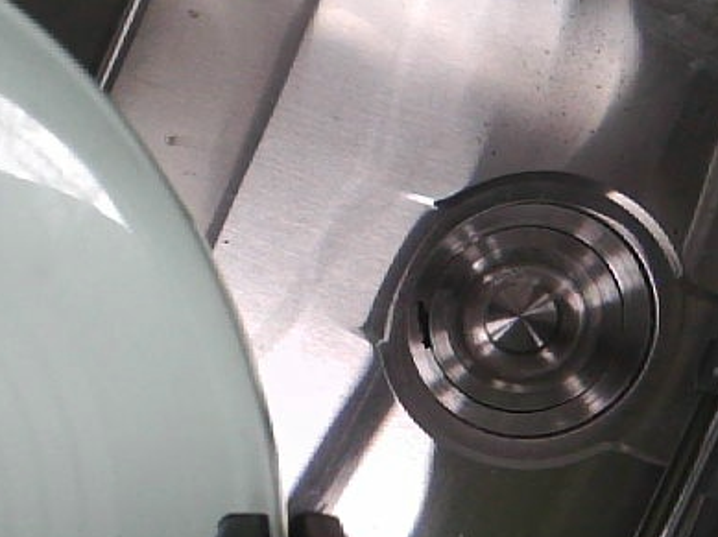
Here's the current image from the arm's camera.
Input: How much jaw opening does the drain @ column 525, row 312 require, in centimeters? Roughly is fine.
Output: 11 cm
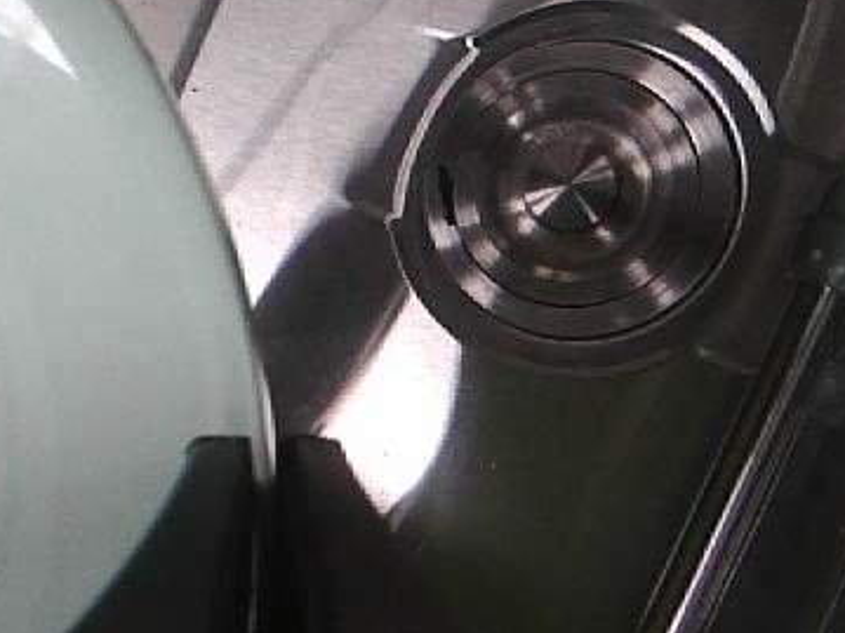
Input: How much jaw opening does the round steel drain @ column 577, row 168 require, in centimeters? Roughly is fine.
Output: 11 cm
